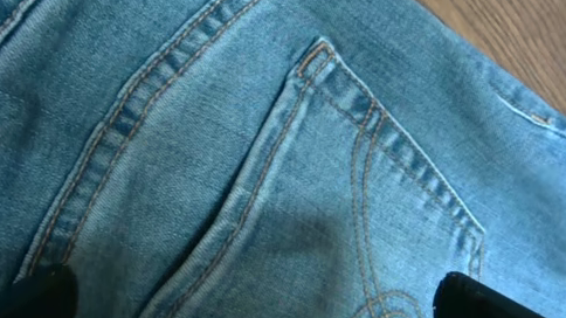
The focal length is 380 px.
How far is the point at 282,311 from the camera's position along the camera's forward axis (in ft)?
0.455

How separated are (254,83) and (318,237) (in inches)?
2.47

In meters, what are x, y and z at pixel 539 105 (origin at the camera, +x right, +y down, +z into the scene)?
(0.130, -0.027, 0.199)

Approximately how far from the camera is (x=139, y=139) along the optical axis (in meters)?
0.121

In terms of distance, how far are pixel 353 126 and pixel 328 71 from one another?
0.079 ft

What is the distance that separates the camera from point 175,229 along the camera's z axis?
12.5 centimetres

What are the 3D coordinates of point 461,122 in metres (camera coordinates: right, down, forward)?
(0.081, -0.017, 0.177)

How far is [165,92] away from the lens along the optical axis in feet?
0.412

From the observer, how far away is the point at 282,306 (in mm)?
139

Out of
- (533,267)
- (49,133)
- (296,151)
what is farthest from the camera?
(533,267)

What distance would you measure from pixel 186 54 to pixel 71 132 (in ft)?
0.149

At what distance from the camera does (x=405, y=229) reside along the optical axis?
16.2 cm

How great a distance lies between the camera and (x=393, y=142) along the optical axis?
162 mm

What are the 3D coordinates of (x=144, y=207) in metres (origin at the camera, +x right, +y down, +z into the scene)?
(-0.045, 0.016, 0.121)

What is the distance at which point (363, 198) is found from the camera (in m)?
0.154

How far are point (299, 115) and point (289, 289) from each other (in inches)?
2.54

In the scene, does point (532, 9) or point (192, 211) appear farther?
point (532, 9)

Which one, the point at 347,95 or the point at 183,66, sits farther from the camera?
the point at 347,95

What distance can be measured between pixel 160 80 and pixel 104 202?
0.144 feet

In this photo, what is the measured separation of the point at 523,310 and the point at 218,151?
0.094 m

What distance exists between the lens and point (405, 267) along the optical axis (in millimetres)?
161

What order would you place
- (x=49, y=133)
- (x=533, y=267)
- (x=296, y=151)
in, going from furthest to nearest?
(x=533, y=267) → (x=296, y=151) → (x=49, y=133)

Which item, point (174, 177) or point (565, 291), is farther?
point (565, 291)
